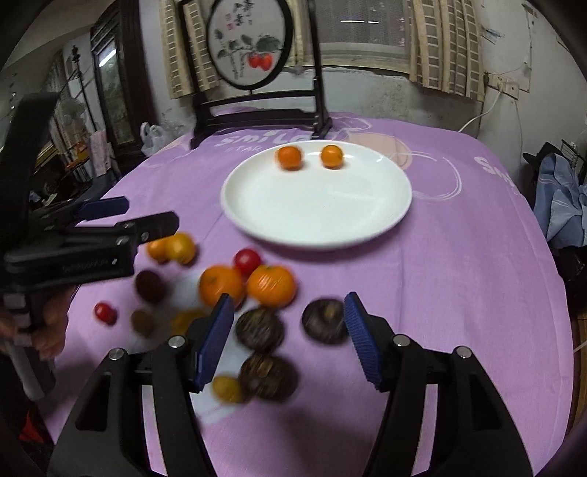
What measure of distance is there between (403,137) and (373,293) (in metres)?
0.376

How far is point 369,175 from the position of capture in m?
0.322

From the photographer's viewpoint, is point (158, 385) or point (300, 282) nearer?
point (158, 385)

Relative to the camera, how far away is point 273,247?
25.4cm

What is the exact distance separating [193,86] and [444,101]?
3.315ft

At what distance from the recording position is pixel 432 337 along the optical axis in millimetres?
153

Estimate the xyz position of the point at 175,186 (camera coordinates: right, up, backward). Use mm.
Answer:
(-220, 102, -384)

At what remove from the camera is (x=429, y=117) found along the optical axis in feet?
2.614

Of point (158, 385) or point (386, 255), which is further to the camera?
point (386, 255)

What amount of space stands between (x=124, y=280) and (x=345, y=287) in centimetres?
27.7

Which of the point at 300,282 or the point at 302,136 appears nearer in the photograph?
the point at 300,282

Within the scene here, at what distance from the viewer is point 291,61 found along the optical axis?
819mm

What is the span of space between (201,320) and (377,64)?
1110mm

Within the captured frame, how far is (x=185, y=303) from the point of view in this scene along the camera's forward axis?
0.213m

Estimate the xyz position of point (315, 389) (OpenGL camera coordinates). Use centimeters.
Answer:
(1.9, -11.5, -14.5)

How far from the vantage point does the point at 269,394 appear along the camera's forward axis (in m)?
0.130

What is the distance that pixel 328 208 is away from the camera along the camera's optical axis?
0.929 ft

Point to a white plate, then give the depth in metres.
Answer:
[316, 217], 0.274 metres
